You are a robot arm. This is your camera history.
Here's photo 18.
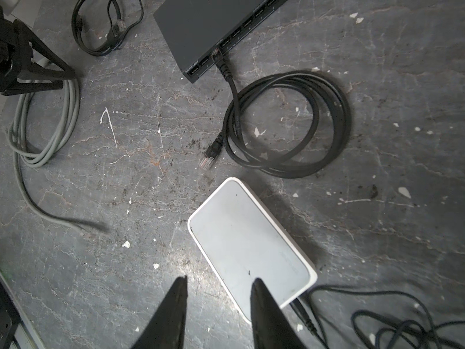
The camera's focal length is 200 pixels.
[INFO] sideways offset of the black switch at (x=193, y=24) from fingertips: 26mm to the left
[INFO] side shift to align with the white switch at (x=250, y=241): 28mm to the right
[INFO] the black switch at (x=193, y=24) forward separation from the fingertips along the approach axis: 206mm
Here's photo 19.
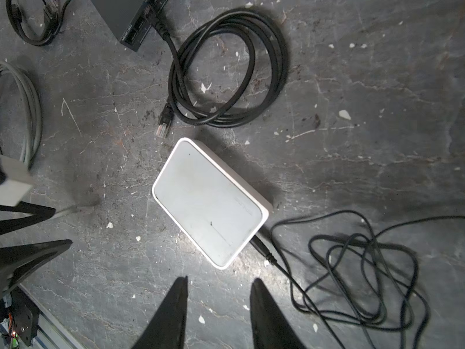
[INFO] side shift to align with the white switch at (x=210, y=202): 6mm to the left
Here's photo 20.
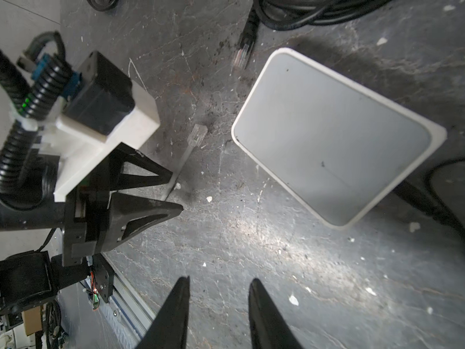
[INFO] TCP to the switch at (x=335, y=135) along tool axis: 49mm
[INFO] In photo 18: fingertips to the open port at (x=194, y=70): 27mm to the left, 87mm up, 194mm forward
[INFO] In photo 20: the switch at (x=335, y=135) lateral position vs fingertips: 70mm to the right
